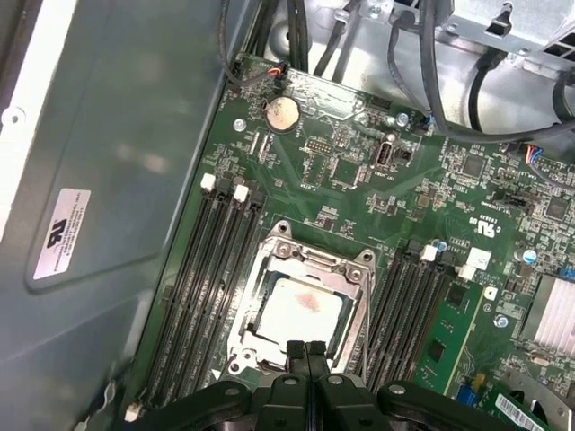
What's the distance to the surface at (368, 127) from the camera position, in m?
0.221 m

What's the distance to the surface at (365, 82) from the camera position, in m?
0.234 m

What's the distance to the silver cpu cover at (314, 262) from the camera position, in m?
0.217 m

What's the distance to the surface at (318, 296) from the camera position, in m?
0.216 m

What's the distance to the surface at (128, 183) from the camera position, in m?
0.147 m

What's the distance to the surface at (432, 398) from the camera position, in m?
0.104 m

